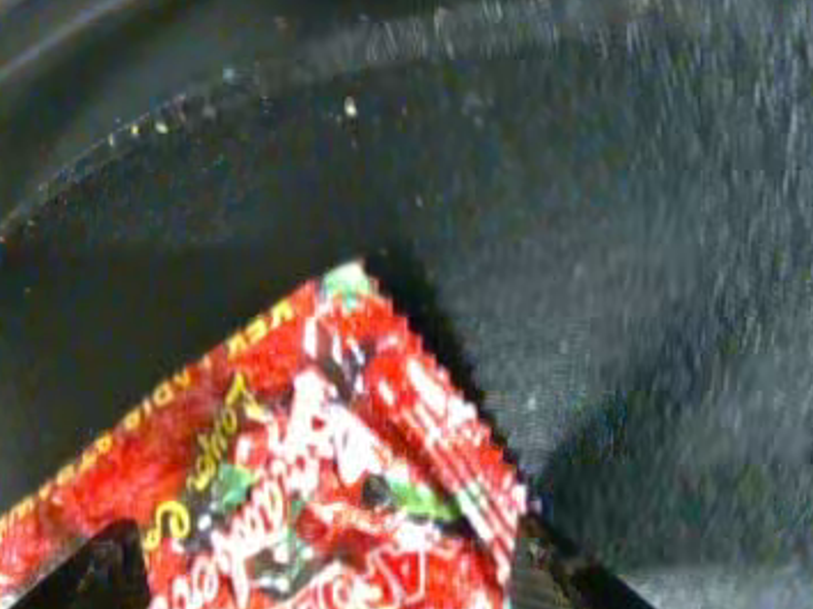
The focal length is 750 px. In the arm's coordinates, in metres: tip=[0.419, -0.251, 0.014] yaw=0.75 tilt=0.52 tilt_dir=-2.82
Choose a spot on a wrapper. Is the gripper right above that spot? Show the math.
Wrapper: pixel (285, 497)
Going straight down, the gripper lands at: (333, 550)
Error right in the image ≈ -0.007 m
Error up in the image ≈ 0.005 m
Image right, in the arm's axes = (cos(yaw), sin(yaw)) = (cos(0.75), sin(0.75)) = (0.732, 0.682)
Image up, in the arm's axes = (-sin(yaw), cos(yaw)) = (-0.682, 0.732)
Move = error right * image right + error up * image up = -0.007 * (0.732, 0.682) + 0.005 * (-0.682, 0.732) = (-0.009, -0.001) m
New position = tip + move = (0.419, -0.251) + (-0.009, -0.001) = (0.410, -0.252) m
Distance to move = sqrt((-0.009)^2 + (-0.001)^2) = 0.009 m
Lined up (within 0.02 m)? 0.009 < 0.02, so yes
